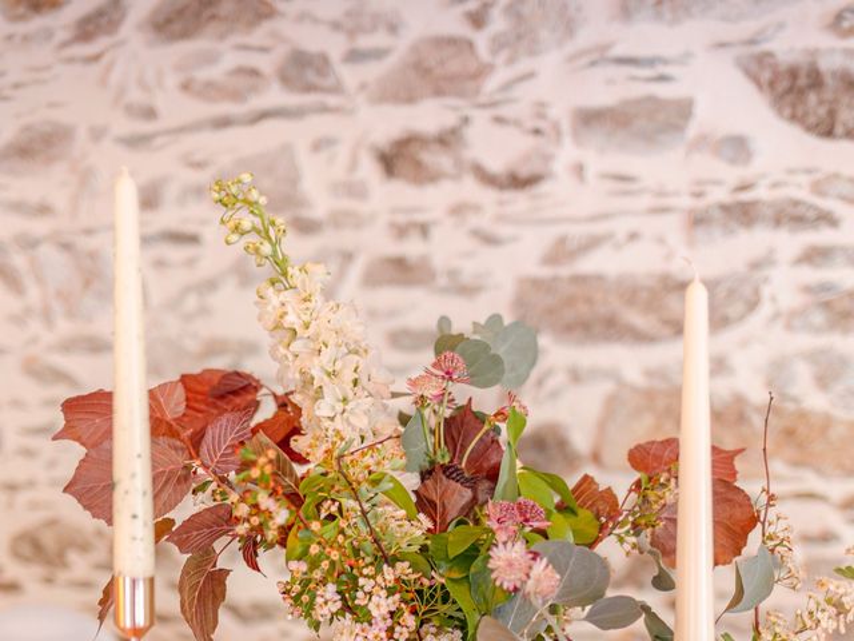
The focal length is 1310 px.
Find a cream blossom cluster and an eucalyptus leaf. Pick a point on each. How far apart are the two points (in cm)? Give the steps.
Cream blossom cluster: pixel (324, 363), depth ≈ 82.6 cm
Eucalyptus leaf: pixel (575, 572), depth ≈ 76.3 cm
Difference across the image ≈ 19.3 cm
Depth difference = 82.6 - 76.3 = 6.3 cm
Distance = √(difference across the image² + depth difference²) = √(19.3² + 6.3²) = 20.3 cm
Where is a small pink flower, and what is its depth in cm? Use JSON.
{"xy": [510, 565], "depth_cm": 72.9}
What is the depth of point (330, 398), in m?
0.82
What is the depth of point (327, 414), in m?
0.82
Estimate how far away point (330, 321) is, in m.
0.84
